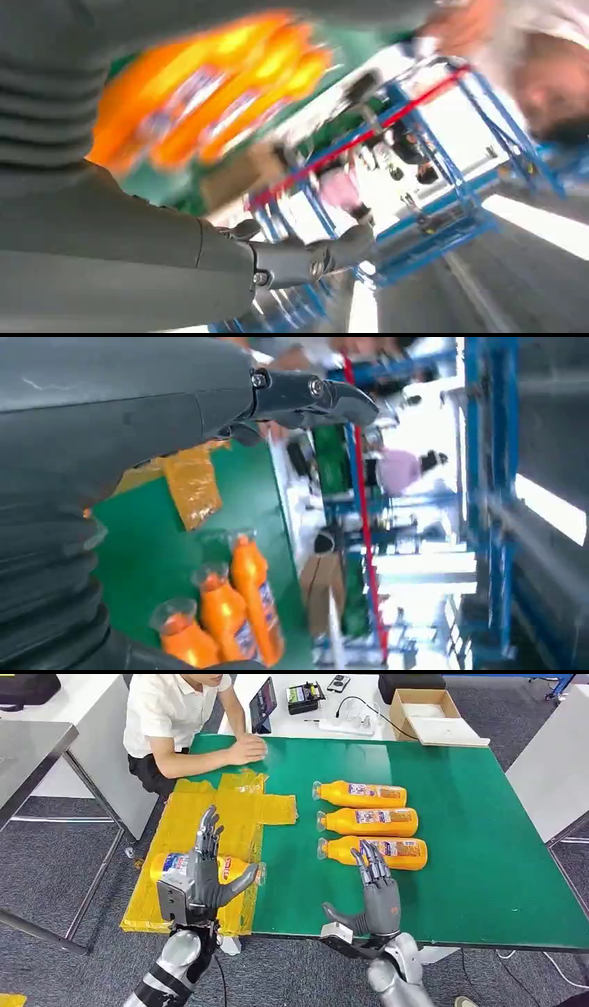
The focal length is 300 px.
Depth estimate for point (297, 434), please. Roughly 103.3 cm.
